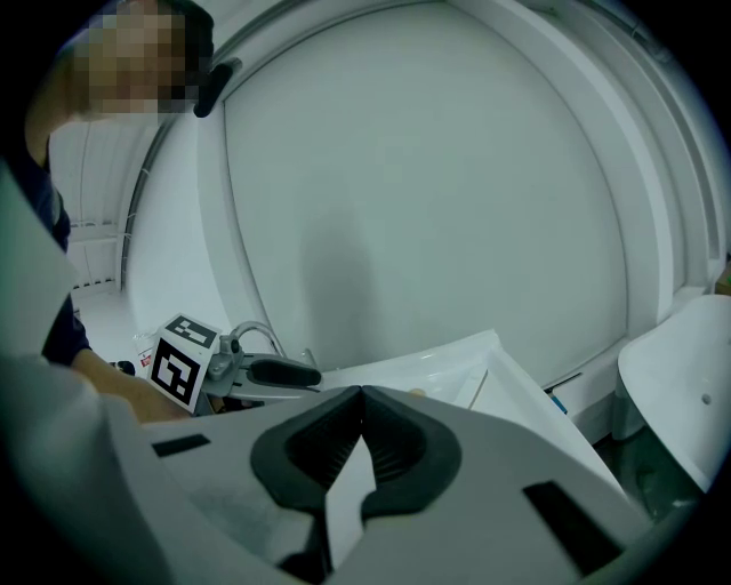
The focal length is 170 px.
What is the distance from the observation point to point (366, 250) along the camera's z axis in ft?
1.701

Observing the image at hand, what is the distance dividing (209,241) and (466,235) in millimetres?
873

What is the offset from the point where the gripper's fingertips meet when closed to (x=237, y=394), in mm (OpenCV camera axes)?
(-124, 50, 30)

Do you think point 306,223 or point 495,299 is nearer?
point 495,299

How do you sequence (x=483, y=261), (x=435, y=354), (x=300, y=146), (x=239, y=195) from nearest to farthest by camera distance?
(x=435, y=354), (x=483, y=261), (x=300, y=146), (x=239, y=195)

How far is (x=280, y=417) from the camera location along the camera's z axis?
0.058m

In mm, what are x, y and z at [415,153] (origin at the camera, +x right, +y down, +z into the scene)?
(147, -423, 430)

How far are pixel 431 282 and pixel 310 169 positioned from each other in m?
0.554

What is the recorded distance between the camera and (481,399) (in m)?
0.246

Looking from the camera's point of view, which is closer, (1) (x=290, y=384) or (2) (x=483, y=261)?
(1) (x=290, y=384)

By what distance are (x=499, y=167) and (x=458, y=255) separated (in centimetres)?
31.7

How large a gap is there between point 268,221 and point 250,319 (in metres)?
0.387

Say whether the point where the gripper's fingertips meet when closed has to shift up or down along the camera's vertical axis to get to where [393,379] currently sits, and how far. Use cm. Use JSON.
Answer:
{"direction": "down", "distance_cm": 16.0}

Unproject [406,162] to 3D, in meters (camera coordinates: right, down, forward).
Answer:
(0.119, -0.393, 0.442)

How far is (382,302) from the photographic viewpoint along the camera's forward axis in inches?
21.11

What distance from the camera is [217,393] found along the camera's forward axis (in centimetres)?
12.9

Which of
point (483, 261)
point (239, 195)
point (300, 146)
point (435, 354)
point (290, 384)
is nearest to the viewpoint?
point (290, 384)

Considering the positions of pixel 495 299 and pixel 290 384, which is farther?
pixel 495 299

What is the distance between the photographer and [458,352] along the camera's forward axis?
0.367 m

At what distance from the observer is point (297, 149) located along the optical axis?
503mm

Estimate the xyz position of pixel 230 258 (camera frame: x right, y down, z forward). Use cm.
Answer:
(-53.9, -13.7, 57.4)

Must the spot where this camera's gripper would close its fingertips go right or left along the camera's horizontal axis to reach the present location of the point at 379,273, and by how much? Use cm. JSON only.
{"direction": "right", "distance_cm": 4.8}

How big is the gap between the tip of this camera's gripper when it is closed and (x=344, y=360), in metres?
0.544

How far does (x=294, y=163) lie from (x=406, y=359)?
29.23 inches

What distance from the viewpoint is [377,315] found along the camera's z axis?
54.8 cm

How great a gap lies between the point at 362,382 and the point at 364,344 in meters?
0.167

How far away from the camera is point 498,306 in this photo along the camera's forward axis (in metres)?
0.452
